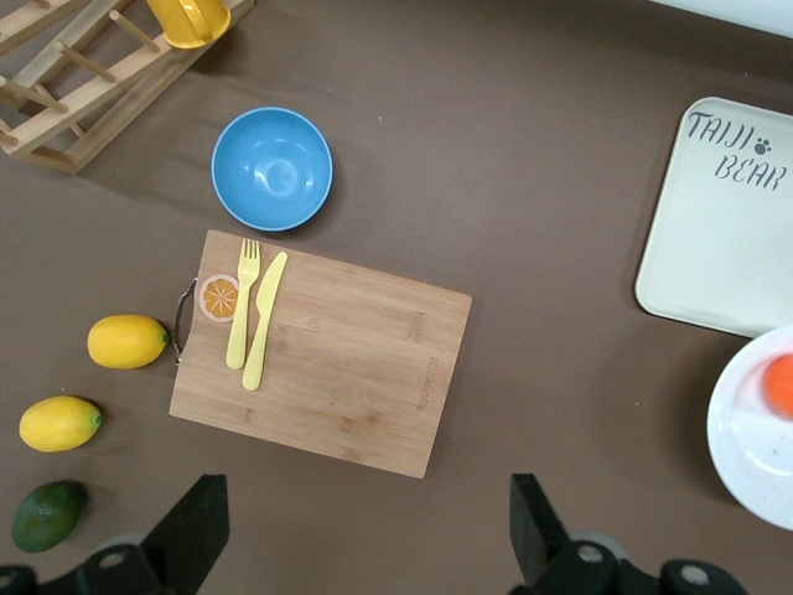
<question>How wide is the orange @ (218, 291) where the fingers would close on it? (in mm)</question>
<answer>46 millimeters</answer>
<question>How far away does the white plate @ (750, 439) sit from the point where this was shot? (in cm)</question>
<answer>59 centimeters</answer>
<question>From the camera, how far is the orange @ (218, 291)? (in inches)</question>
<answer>23 inches</answer>
